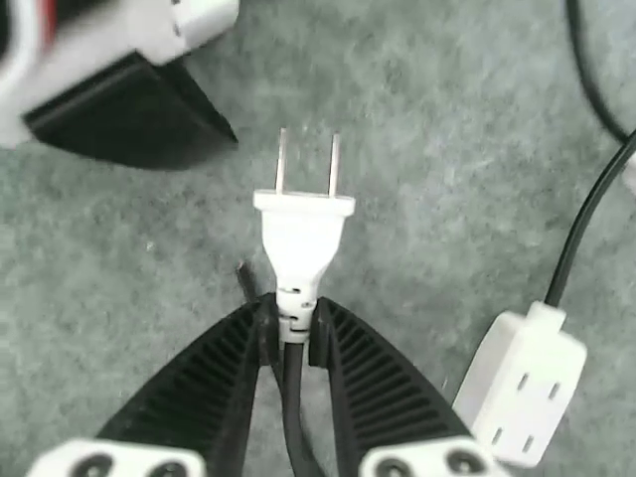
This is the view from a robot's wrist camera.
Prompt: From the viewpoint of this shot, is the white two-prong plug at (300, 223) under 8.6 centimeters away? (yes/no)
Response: No.

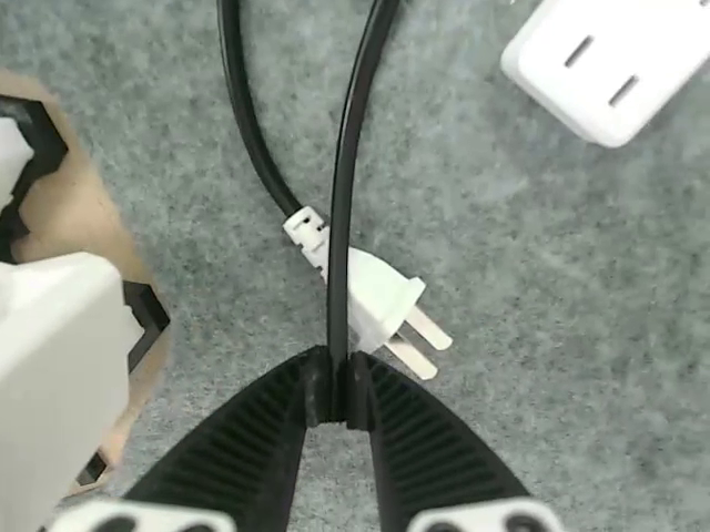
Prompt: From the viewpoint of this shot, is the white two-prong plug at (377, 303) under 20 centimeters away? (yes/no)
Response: Yes.

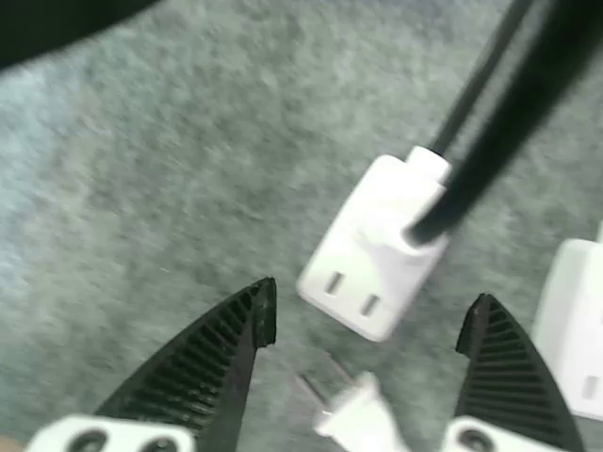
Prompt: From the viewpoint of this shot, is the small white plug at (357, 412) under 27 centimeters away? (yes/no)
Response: Yes.

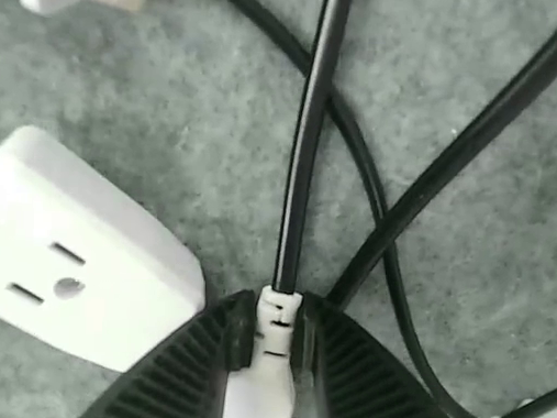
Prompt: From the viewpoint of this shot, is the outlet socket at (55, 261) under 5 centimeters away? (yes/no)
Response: No.

